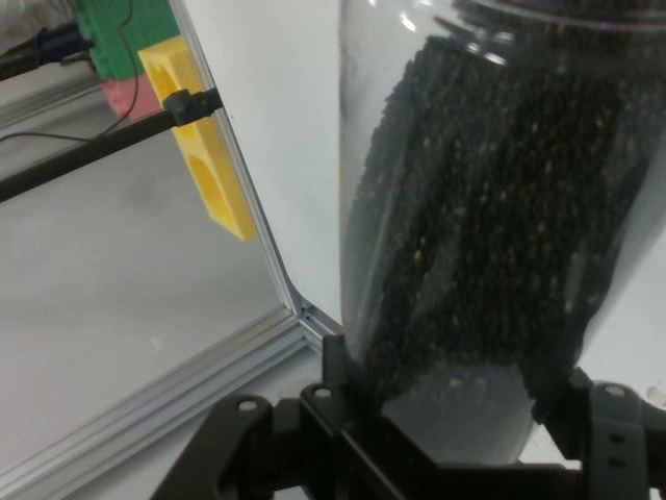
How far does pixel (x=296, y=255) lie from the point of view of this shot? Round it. 0.74m, roughly.
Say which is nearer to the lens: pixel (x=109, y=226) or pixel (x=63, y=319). Pixel (x=63, y=319) is nearer the lens.
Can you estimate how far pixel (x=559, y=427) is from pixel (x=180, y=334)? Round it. Around 0.98m, point to point.
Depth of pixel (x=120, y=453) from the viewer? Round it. 0.84m, roughly.
